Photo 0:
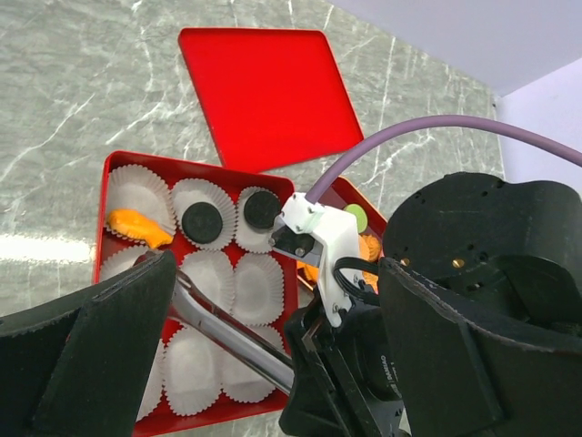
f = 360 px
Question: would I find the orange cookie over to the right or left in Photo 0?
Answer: left

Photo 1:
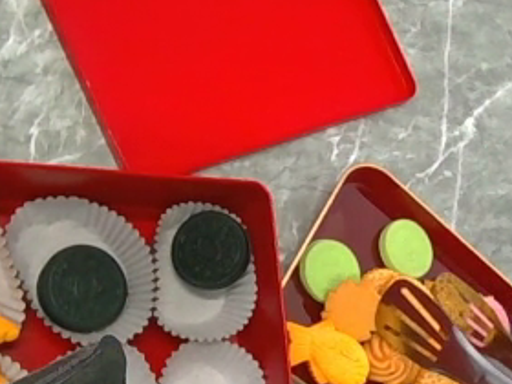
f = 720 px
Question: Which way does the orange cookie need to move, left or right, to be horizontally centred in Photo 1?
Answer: left

